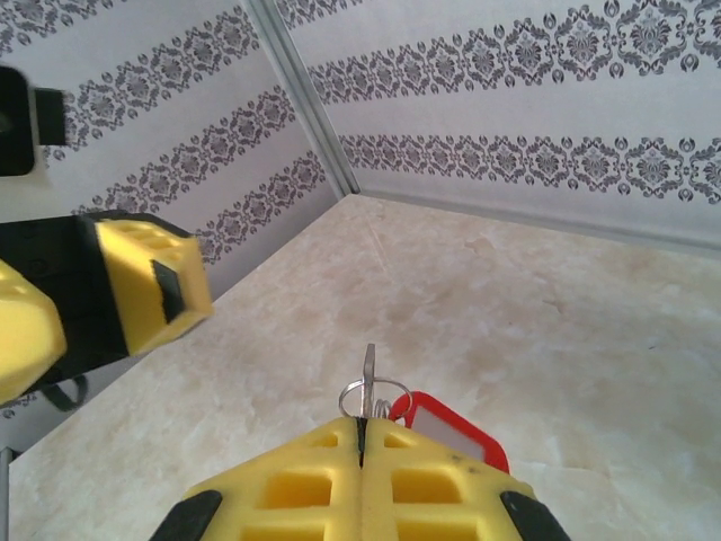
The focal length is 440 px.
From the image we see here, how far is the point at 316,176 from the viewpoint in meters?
0.893

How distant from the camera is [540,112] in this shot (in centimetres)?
51.0

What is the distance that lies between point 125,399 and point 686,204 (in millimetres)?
755

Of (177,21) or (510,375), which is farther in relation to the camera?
(177,21)

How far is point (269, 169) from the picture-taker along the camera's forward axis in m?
0.831

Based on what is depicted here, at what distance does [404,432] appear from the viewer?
0.272 ft

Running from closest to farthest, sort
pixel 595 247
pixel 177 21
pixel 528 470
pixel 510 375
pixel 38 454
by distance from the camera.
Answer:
pixel 528 470 < pixel 510 375 < pixel 595 247 < pixel 38 454 < pixel 177 21

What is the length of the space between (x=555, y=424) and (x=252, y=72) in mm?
713

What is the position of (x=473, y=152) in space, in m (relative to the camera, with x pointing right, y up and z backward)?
(0.160, 0.174, -0.627)

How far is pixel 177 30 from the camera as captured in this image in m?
0.680

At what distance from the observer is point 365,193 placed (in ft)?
2.955

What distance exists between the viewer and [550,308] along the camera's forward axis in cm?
46.1

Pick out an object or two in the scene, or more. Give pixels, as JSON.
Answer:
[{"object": "red plastic tag", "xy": [456, 433]}, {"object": "small silver key", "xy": [368, 365]}]

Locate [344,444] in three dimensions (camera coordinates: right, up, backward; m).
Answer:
(-0.003, -0.030, -0.079)

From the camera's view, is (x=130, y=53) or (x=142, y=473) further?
(x=130, y=53)

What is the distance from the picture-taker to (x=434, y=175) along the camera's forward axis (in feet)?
2.368

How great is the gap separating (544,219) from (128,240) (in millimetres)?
551

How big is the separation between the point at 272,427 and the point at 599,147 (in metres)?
0.476
